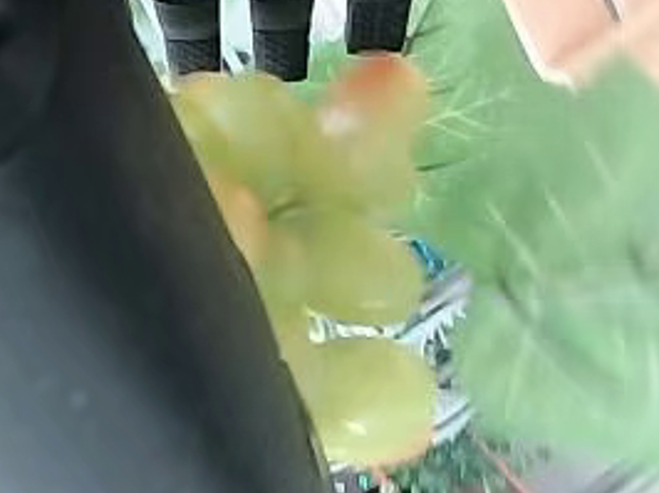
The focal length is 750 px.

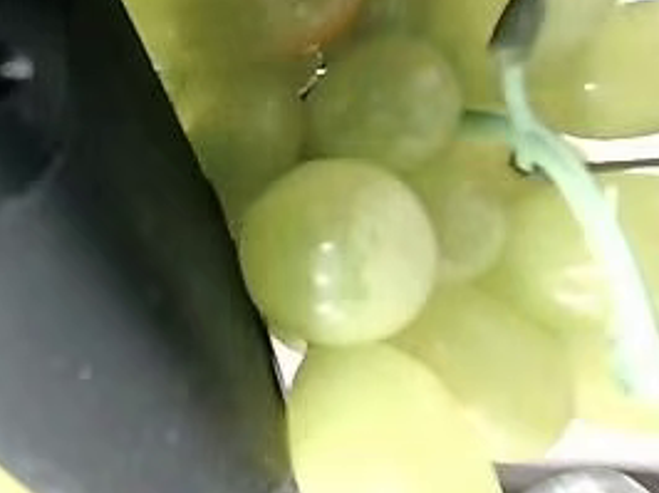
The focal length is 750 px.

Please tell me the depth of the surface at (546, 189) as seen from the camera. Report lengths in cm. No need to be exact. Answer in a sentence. It's 12 cm away.
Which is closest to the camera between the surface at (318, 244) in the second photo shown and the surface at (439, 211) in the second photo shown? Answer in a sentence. That would be the surface at (318, 244) in the second photo shown.
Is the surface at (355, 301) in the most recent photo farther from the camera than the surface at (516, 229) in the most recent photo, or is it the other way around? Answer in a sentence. The surface at (516, 229) in the most recent photo, it's more distant.
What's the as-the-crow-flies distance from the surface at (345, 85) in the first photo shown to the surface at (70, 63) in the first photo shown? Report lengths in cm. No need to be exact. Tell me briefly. Around 9 cm, point to point.
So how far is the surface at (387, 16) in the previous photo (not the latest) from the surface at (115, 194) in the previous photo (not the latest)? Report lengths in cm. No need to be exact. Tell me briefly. ~9 cm
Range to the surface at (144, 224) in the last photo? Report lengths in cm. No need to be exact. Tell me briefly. Roughly 7 cm.
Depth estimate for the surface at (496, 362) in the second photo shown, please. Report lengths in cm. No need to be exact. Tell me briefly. Approximately 12 cm.
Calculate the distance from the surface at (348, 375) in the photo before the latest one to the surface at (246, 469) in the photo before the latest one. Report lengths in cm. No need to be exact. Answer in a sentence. It's about 4 cm.
